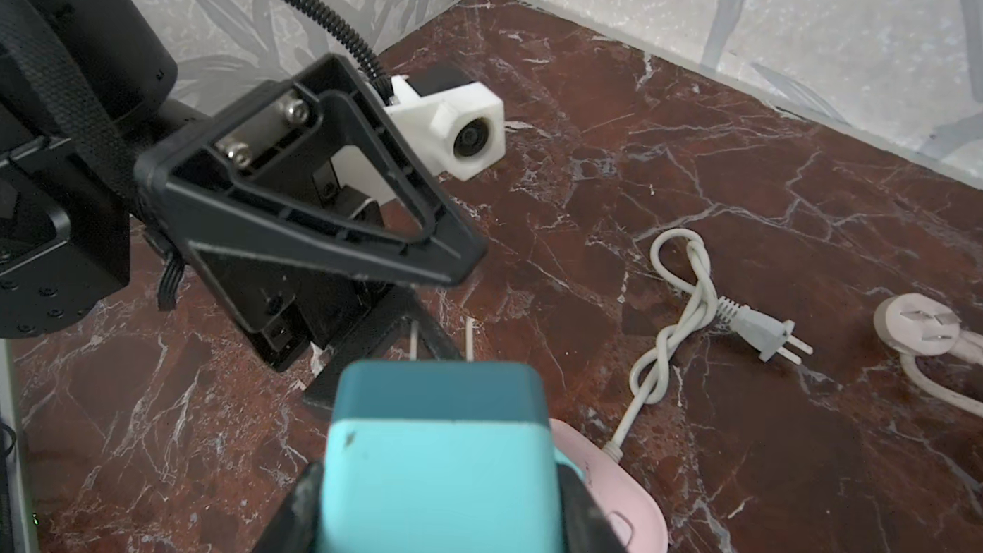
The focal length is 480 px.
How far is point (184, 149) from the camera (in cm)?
12.3
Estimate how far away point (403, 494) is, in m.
0.079
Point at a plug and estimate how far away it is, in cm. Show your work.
Position in the image: (917, 324)
Opposite edges: (903, 353), (929, 298)
Size in pixels = √((929 - 903)² + (353 - 298)²) = 61 px
Real size ≈ 3.7 cm
Distance from the camera = focal length × real size / size in pixels = 480 × 3.7 / 61 = 29.1 cm
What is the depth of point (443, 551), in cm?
7.6
